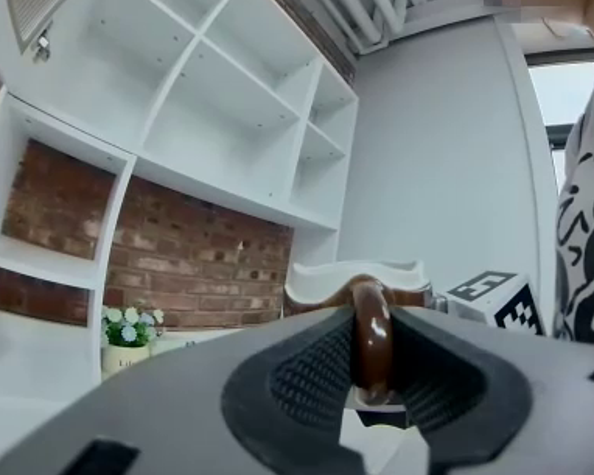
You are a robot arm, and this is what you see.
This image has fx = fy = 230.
I want to know how far the spot at pixel <252, 231> is from the camera. Roughly is fine.
1.02 meters.
distance from camera to the spot at pixel <465, 69>? Roughly is fine.
The camera is 0.87 meters from the spot at pixel <465, 69>.
What depth does the camera see the spot at pixel <549, 130> at? Roughly is fine.
Approximately 0.69 meters.
The spot at pixel <549, 246> — depth? Roughly is fine.
The spot at pixel <549, 246> sits about 0.58 meters away.
From the viewpoint of this shot, is the spot at pixel <440, 263> under 0.6 meters away? (yes/no)
No
How far off is the spot at pixel <465, 69> from the spot at pixel <549, 246>? Roughly is fine.
roughly 1.08 meters
Along the viewing direction, how far away is the spot at pixel <473, 91>? Roughly is fine.
0.84 meters, roughly.
